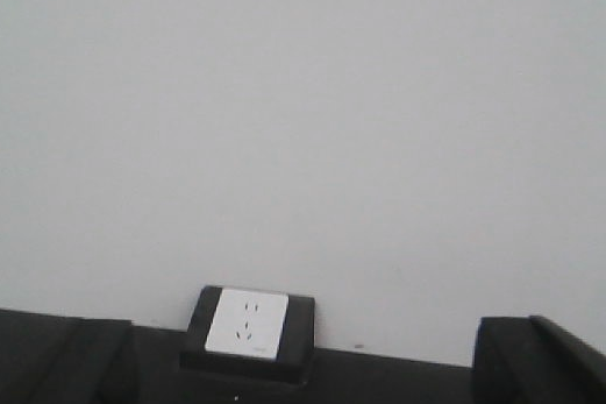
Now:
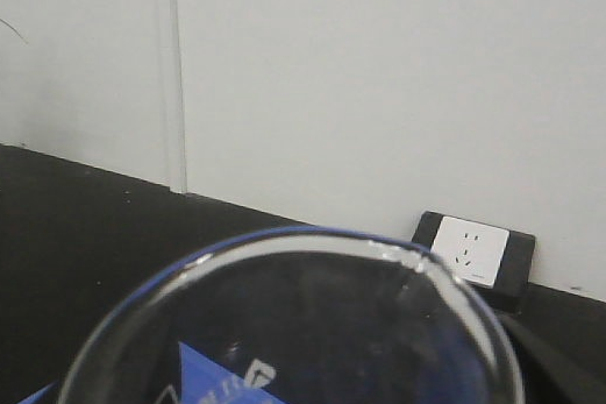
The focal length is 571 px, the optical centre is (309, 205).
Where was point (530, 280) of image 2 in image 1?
[316, 344]
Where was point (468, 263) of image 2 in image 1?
[249, 337]
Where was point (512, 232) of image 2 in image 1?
[291, 296]
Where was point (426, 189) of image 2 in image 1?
[202, 262]
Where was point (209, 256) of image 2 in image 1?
out of view
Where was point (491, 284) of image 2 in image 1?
[273, 356]
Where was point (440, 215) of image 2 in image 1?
[219, 289]
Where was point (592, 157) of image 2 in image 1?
[353, 214]
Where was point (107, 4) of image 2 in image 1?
out of view
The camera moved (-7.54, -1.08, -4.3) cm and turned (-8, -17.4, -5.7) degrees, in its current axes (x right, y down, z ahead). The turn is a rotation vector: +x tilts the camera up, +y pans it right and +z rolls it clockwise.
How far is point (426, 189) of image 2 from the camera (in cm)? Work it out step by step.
In image 1: (202, 262)
Lens distortion: small
Corrected for the turn = (202, 262) rotated by (8, 17.4, 5.7) degrees = (376, 179)
Parallax in x = 376 - 426 = -50 px
Pixels from centre = 376 - 309 = 67 px
Depth = (focal length · move right - pixels from centre · move ahead) / parallax = (571 · (-7.54) - 67 · (-4.3)) / (-50) = (-4305.34 - (-288.1)) / (-50) = -4017.24 / (-50) = 80.3 cm
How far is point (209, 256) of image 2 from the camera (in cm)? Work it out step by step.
In image 1: out of view, so can't triangulate
Depth by eye ≈ 10.3 cm
